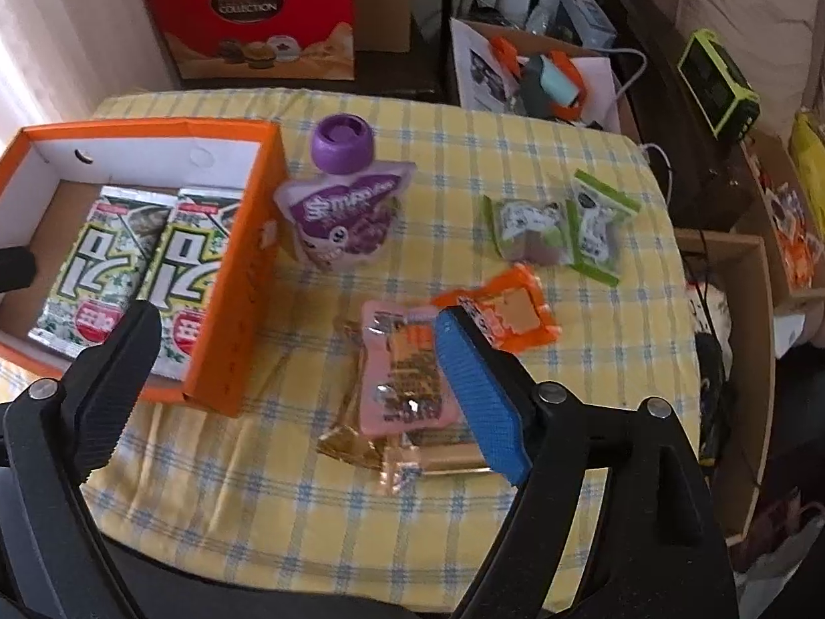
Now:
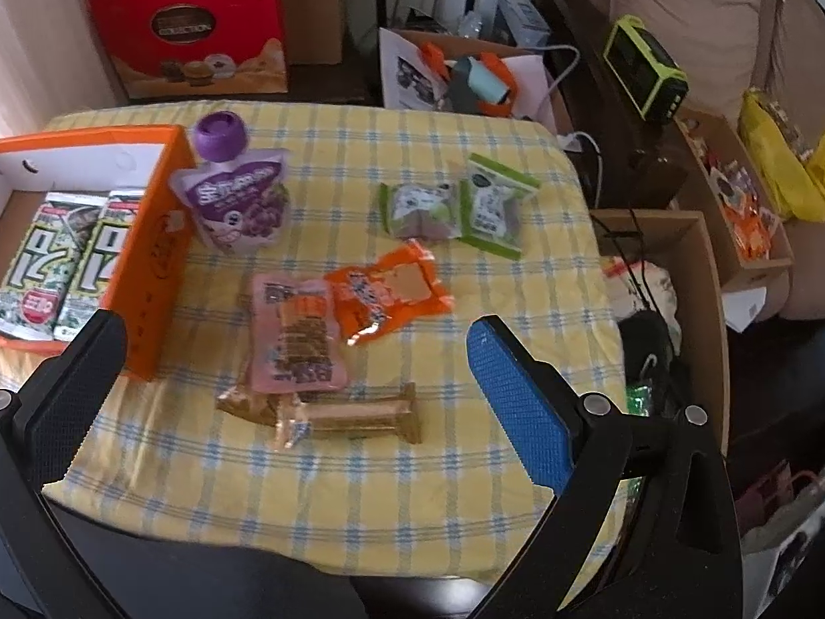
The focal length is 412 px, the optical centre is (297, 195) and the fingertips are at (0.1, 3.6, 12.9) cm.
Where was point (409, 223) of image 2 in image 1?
[519, 244]
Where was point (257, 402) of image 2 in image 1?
[362, 443]
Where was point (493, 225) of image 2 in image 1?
[596, 249]
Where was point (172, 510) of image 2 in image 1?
[259, 556]
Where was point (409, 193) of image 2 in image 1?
[519, 211]
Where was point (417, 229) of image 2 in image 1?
[525, 251]
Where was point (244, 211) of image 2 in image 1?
[351, 227]
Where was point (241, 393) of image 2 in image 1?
[346, 435]
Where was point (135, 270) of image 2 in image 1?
[232, 296]
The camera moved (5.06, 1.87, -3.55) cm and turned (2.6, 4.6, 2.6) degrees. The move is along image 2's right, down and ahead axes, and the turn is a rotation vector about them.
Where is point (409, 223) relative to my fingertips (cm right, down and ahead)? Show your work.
In image 1: (519, 244)
Lens distortion: too large to triangulate
Depth by eye ≈ 29.8 cm
Right of the camera ≈ 8.3 cm
Down from the camera ≈ 2.1 cm
Offset = (right, down, depth) − fingertips = (8.3, 2.1, 29.8) − (0.1, 3.6, 12.9) = (8.2, -1.5, 16.9) cm
Between the fingers? no
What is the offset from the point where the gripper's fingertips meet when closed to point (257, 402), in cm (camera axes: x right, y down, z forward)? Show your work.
In image 1: (362, 443)
Lens distortion: too large to triangulate
Depth by eye ≈ 22.3 cm
Right of the camera ≈ -2.4 cm
Down from the camera ≈ 12.3 cm
Offset = (right, down, depth) − fingertips = (-2.4, 12.3, 22.3) − (0.1, 3.6, 12.9) = (-2.5, 8.7, 9.4) cm
Between the fingers? no
